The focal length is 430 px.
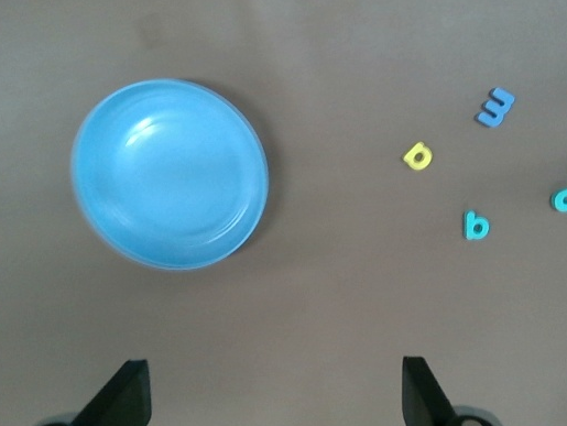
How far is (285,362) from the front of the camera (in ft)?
1.742

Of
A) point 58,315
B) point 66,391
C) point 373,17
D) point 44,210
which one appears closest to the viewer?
point 373,17

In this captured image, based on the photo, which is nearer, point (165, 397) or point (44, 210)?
point (44, 210)

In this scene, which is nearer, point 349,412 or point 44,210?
point 44,210

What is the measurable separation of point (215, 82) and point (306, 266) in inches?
8.81

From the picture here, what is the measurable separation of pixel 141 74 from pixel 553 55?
413 mm

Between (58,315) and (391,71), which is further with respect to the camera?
(58,315)

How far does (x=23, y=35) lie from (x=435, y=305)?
1.721 feet

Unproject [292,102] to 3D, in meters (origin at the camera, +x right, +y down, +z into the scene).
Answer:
(0.009, -0.113, 0.434)

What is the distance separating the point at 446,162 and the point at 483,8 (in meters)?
0.153

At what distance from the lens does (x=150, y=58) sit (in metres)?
0.428

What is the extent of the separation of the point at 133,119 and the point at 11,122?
0.131m

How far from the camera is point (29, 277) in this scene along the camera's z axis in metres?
0.511

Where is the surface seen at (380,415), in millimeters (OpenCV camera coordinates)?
(126, 263, 550)

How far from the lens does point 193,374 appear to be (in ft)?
1.781

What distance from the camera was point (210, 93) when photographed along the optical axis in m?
0.415

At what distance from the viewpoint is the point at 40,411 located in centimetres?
57.1

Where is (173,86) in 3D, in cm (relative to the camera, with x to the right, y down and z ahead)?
(-10.7, -12.4, 42.0)

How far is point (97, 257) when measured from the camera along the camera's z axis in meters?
0.498

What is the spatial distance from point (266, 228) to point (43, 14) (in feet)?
1.003

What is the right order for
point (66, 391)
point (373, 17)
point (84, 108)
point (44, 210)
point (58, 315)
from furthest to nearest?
point (66, 391) → point (58, 315) → point (44, 210) → point (84, 108) → point (373, 17)

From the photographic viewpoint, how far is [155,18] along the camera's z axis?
41.5 centimetres

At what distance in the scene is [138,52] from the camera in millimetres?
426
